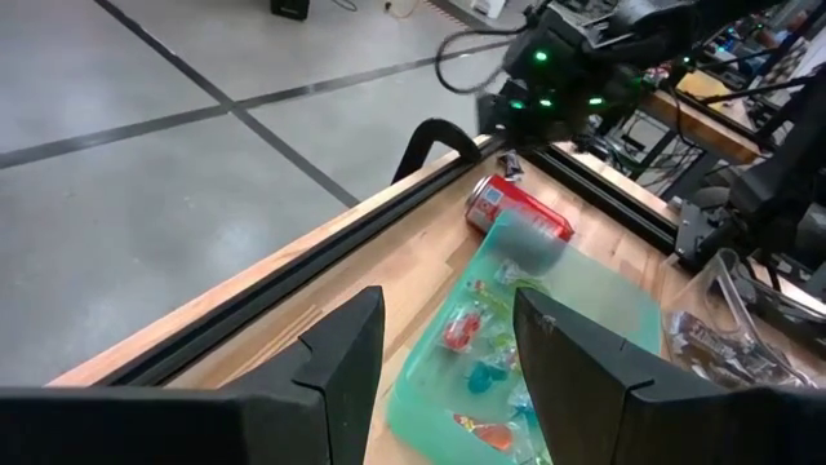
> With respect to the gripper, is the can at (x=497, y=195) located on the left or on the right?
Right, judging by the image.
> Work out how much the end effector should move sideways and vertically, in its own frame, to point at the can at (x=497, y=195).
Move 8.1 cm to the right and 6.4 cm down.
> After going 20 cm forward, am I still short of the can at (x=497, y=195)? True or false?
True
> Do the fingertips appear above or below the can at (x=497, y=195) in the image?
In the image, the fingertips are below the can at (x=497, y=195).
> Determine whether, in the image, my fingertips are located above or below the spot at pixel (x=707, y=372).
The fingertips appear above the spot at pixel (x=707, y=372) in the image.
